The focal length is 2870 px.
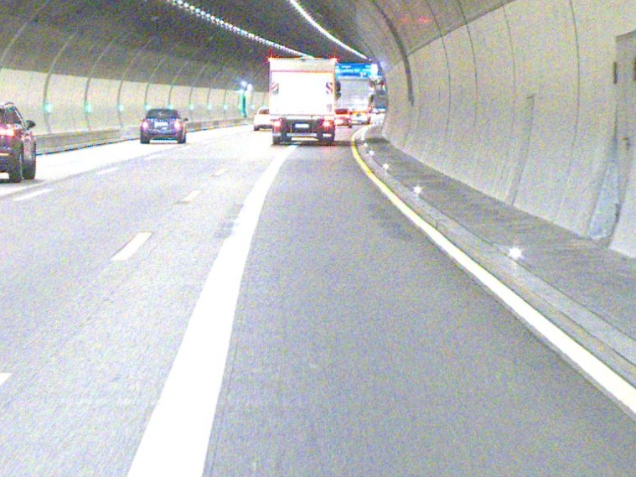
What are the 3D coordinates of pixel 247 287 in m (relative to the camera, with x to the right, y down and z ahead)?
(-0.58, 0.39, 23.51)

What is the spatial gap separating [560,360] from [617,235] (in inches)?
482

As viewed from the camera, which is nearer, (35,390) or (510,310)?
(35,390)

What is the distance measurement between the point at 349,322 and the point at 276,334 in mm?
1054

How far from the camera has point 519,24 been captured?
156ft

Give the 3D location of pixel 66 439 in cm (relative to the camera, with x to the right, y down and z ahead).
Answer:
(-115, 91, 1314)

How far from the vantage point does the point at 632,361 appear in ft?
55.8

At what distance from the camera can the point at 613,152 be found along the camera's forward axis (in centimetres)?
3241

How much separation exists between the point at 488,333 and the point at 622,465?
22.2 feet

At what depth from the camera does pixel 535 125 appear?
4481 centimetres

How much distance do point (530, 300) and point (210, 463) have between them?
10025 millimetres

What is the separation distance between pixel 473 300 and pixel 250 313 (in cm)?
219

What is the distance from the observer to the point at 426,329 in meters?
19.3

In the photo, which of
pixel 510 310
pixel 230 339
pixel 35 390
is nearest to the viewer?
pixel 35 390

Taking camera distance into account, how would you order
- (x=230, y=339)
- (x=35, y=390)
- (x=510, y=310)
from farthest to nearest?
(x=510, y=310) → (x=230, y=339) → (x=35, y=390)

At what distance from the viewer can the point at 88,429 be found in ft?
44.4

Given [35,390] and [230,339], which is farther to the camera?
[230,339]

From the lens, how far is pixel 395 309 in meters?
21.1

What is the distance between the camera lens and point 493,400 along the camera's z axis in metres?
14.9

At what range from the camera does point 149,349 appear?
1784cm

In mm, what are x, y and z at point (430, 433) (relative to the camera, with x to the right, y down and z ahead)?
(523, 898, 13363)

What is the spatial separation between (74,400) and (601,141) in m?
19.8
